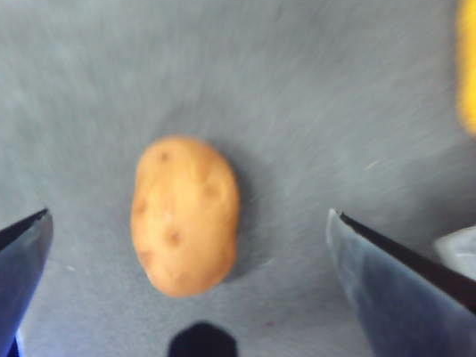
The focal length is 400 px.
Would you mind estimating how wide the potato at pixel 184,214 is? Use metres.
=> About 0.060 metres
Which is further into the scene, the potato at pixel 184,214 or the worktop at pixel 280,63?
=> The worktop
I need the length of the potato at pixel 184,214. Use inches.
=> About 3.5 inches
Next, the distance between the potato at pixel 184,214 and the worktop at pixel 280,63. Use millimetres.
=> About 138 millimetres
